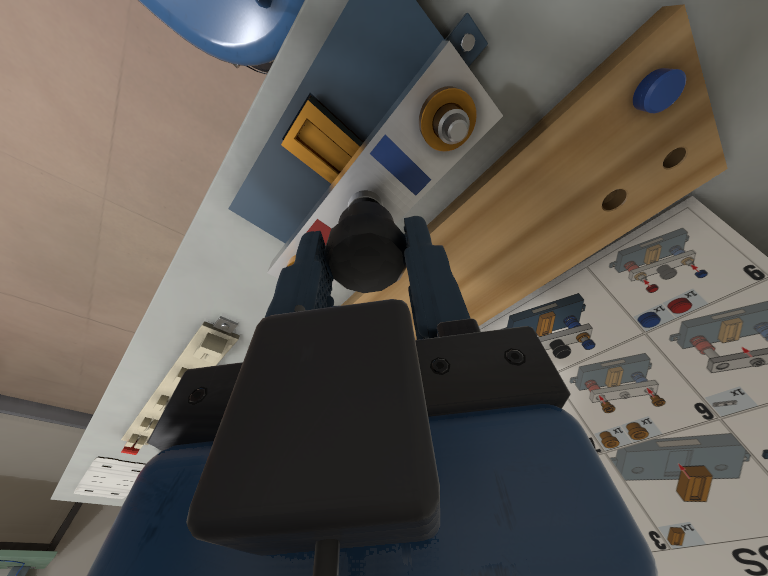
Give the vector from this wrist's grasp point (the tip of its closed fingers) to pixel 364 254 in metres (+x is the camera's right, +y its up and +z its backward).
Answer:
(0.000, -0.007, 0.020)

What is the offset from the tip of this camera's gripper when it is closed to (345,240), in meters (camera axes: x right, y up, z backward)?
(-0.008, -0.001, 0.023)

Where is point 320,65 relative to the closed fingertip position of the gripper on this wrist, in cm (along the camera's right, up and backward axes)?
(-3.2, 12.3, -3.1)

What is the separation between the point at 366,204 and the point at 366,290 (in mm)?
48

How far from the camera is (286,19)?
0.586m

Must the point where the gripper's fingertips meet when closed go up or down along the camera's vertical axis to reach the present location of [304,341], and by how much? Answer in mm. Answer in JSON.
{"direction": "down", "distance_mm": 33}

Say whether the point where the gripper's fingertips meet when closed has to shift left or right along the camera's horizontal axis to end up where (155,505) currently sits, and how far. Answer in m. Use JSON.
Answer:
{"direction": "left", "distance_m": 0.034}

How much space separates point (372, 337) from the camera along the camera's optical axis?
0.164ft

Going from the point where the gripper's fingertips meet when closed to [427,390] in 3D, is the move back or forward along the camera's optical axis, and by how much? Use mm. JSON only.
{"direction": "back", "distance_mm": 92}

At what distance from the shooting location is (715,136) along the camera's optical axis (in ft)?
0.774

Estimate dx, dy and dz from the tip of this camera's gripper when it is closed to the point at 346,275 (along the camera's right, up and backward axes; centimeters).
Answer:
(-1.0, -1.7, 1.1)

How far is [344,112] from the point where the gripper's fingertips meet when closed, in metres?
0.116

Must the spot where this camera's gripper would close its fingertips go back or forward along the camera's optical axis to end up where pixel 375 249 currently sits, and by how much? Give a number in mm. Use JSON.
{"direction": "back", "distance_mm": 21}

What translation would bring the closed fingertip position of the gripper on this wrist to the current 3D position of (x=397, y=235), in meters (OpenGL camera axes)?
(0.016, 0.002, 0.019)

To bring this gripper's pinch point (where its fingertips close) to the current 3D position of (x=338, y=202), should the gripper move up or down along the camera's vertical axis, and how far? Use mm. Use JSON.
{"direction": "up", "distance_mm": 34}

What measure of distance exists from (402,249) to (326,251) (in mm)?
37

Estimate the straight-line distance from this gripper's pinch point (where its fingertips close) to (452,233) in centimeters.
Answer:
15.3

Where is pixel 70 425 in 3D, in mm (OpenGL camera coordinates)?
(-2221, -974, -2017)

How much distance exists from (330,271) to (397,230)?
4.0 centimetres

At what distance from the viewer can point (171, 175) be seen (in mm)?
1032
